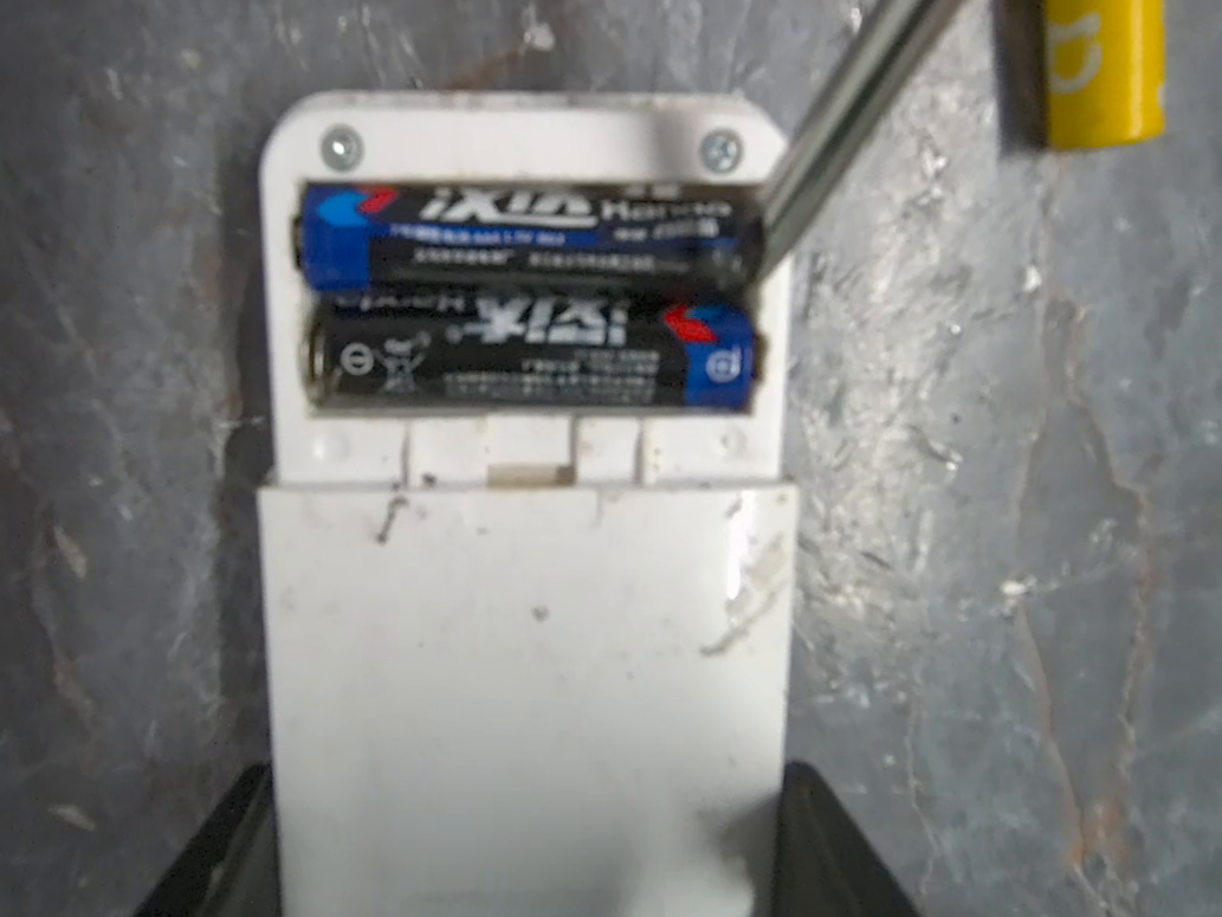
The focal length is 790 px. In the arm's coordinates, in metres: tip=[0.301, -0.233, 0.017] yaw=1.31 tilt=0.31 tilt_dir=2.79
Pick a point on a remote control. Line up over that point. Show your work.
Remote control: at (519, 659)
Spot straight below the gripper: (520, 823)
Offset right in the image ≈ 0.000 m
Offset up in the image ≈ 0.025 m
Image right, in the arm's axes = (cos(yaw), sin(yaw)) = (cos(1.31), sin(1.31)) = (0.258, 0.966)
Image up, in the arm's axes = (-sin(yaw), cos(yaw)) = (-0.966, 0.258)
Move = offset right · image right + offset up · image up = 0.000 · (0.258, 0.966) + 0.025 · (-0.966, 0.258) = (-0.024, 0.006) m
Target = tip + move = (0.301, -0.233) + (-0.024, 0.006) = (0.277, -0.227) m
Distance to move = √((-0.024)² + 0.006²) = 0.025 m
Lined up before moving (within 0.02 m)? 0.025 ≥ 0.02, so no
